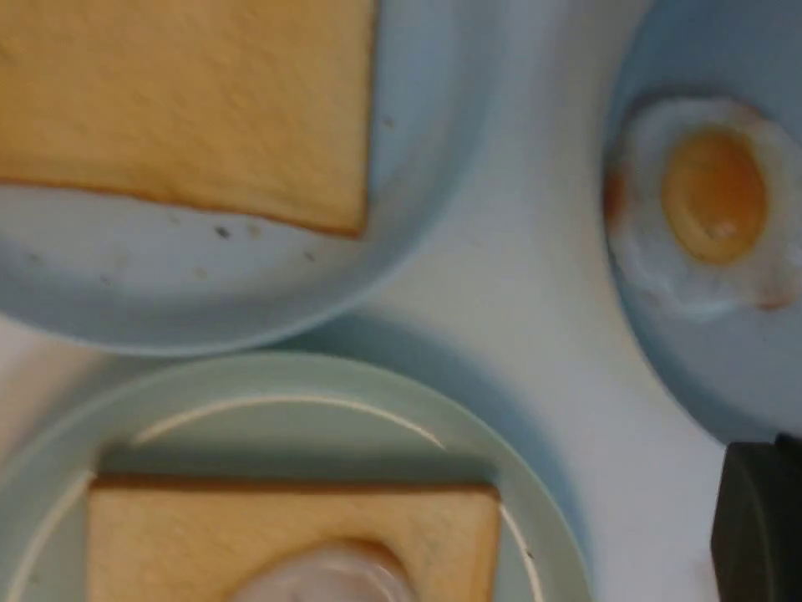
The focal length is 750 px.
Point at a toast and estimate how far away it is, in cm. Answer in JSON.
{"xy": [186, 536], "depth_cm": 19.8}
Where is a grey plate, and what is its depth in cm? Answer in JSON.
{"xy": [138, 277], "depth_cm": 20.6}
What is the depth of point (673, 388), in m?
0.238
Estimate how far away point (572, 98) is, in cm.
23.4
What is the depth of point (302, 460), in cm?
21.4
